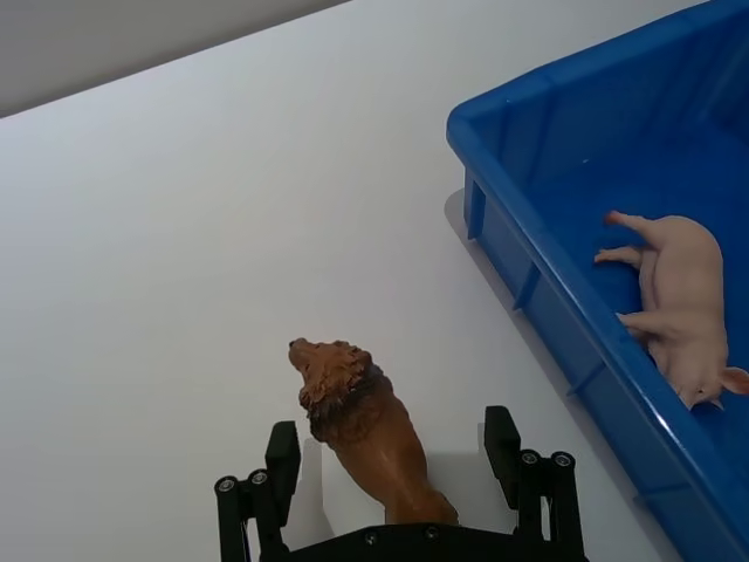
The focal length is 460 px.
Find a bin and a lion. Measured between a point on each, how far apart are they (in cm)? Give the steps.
Bin: at (562, 340), depth ≈ 19.3 cm
Lion: at (369, 427), depth ≈ 15.2 cm
Gap across the image ≈ 8.4 cm
Depth gap = 19.3 - 15.2 = 4.1 cm
Straight-line distance = sqrt(gap across the image^2 + depth gap^2) = sqrt(8.4^2 + 4.1^2) = 9.3 cm
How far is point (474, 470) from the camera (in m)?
0.197
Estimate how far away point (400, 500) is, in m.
0.147
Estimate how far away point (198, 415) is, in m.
0.219
